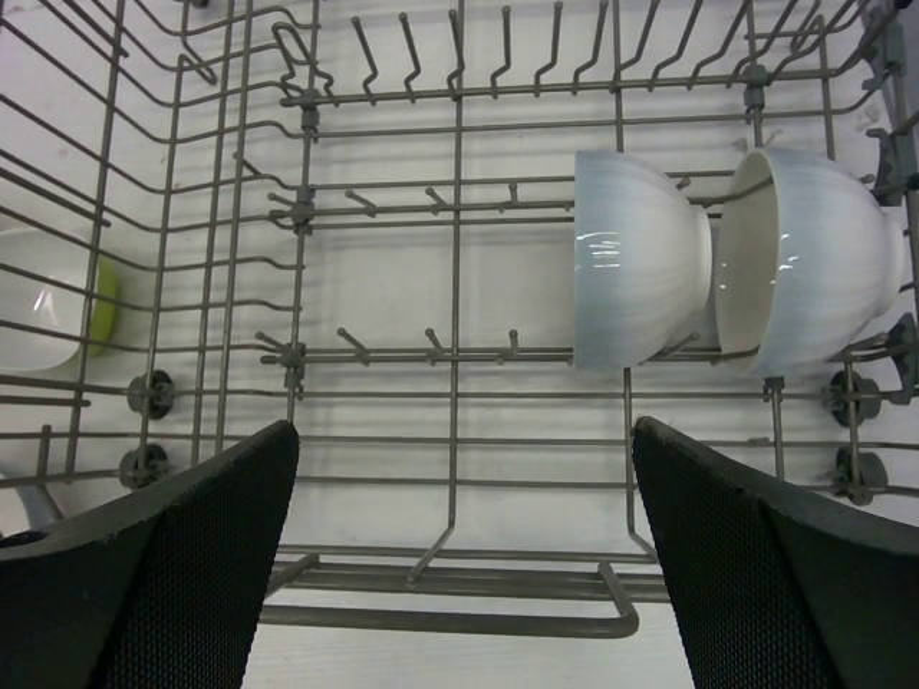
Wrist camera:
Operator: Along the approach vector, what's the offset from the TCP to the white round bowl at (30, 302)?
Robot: 0.217 metres.
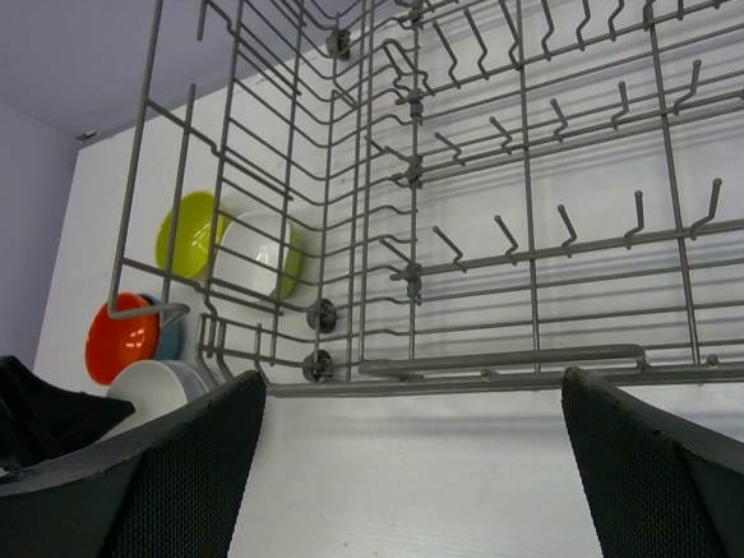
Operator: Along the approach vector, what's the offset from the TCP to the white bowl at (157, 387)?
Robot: 0.160 metres.
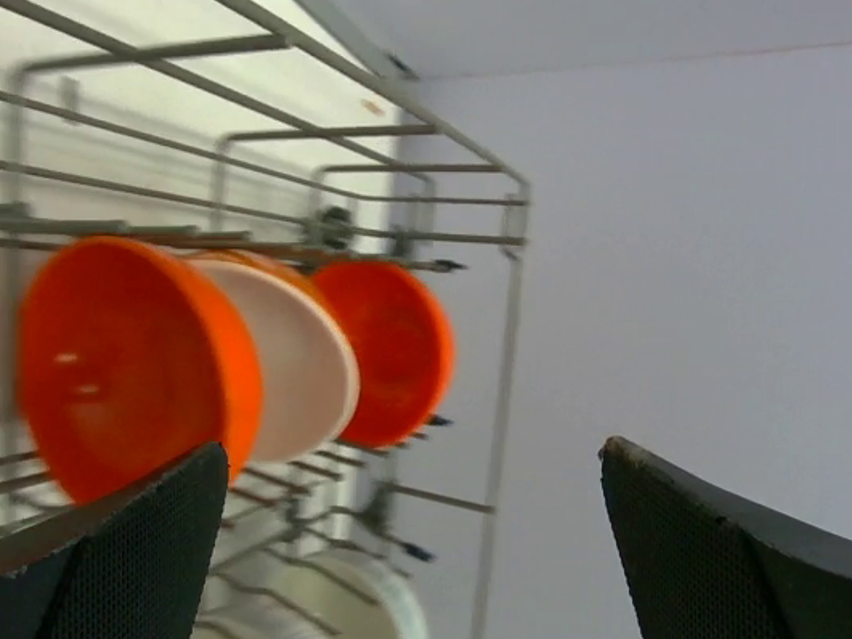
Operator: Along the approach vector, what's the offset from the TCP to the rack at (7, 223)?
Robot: 0.121 metres.
